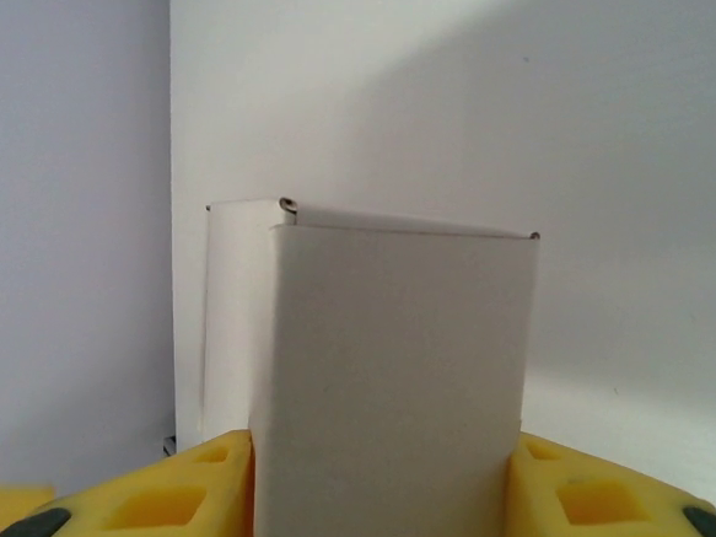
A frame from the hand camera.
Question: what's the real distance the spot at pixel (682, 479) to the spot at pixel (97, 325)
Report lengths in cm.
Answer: roughly 70.0 cm

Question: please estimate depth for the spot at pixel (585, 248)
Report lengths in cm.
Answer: roughly 17.3 cm

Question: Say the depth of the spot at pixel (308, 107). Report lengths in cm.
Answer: roughly 34.0 cm

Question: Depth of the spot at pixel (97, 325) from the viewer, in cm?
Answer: roughly 67.1 cm

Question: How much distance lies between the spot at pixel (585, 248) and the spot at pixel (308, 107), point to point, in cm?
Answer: roughly 23.0 cm

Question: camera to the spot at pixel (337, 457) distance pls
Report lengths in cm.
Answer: roughly 7.2 cm

